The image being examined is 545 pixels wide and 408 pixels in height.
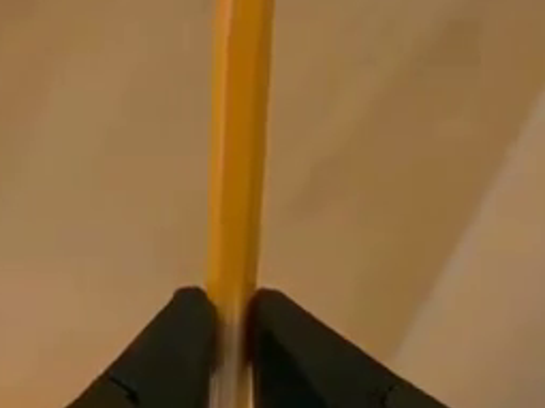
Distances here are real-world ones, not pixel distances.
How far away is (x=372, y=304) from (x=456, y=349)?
26 mm

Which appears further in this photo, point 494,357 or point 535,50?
point 494,357

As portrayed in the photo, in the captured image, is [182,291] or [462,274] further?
[462,274]

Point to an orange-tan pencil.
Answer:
(242,50)

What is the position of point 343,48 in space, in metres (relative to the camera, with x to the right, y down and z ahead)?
(0.014, -0.032, 0.147)

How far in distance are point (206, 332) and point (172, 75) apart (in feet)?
0.237

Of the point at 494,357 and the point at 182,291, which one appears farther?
the point at 494,357

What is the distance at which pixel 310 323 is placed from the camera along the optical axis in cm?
9.2

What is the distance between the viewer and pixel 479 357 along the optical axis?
0.183 meters

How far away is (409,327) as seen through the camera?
0.581 feet

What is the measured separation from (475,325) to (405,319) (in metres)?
0.018

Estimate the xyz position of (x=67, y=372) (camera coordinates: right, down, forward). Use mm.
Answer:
(-53, 44, 174)

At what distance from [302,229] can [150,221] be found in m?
0.035

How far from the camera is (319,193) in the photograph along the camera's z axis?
16.0 centimetres

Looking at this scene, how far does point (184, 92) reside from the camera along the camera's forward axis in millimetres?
147

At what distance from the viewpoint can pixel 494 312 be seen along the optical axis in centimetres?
17.7

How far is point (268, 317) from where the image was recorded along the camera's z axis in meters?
0.094

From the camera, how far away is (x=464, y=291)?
0.175 m
